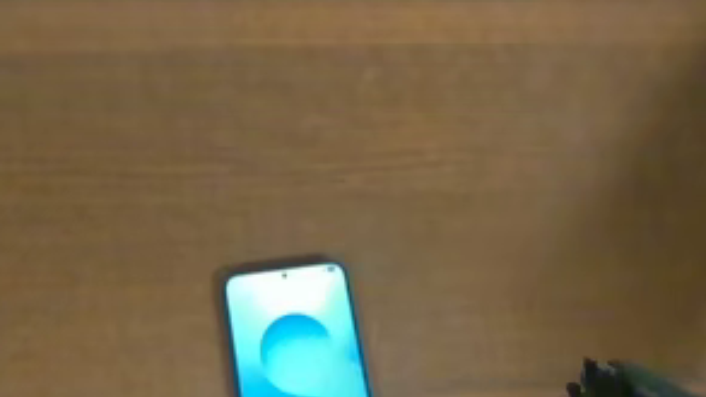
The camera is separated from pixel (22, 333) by 43.4 cm.
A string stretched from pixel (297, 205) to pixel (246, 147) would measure 4.9 cm.
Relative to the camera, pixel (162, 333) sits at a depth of 45.5 cm.
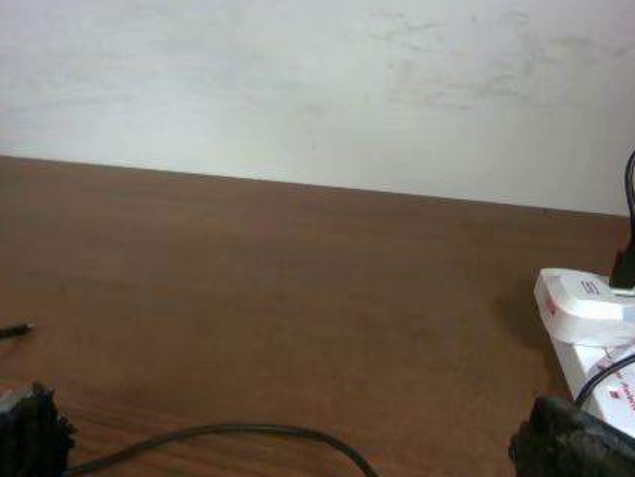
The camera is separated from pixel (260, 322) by 38.9 cm.
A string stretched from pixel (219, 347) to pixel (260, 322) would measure 4.2 cm.
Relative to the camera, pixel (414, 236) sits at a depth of 53.1 cm.
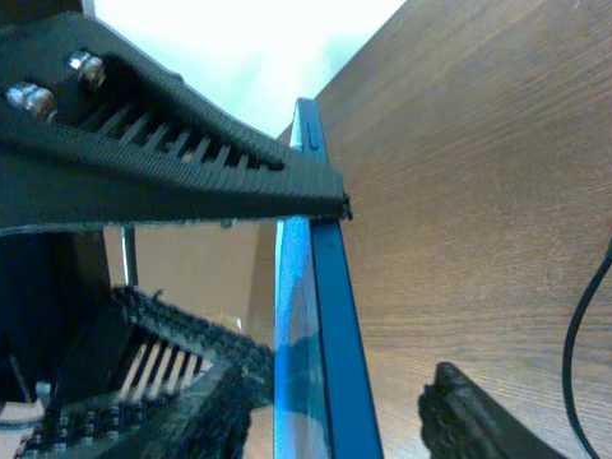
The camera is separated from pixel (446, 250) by 36.0 cm.
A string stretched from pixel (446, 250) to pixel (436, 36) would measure 24.3 cm.
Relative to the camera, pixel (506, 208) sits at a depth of 30.5 cm.
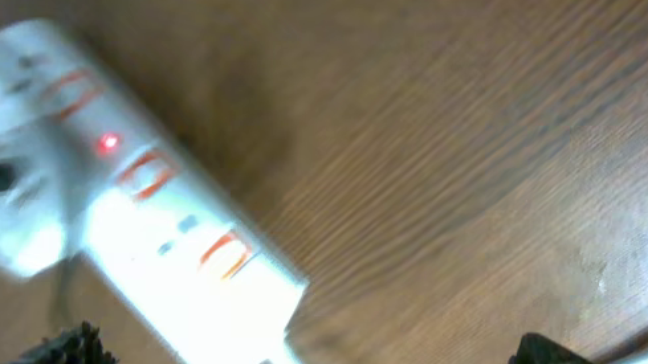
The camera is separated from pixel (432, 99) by 19.5 cm.
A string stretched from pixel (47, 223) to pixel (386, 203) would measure 15.2 cm.
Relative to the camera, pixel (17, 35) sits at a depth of 21.0 cm.
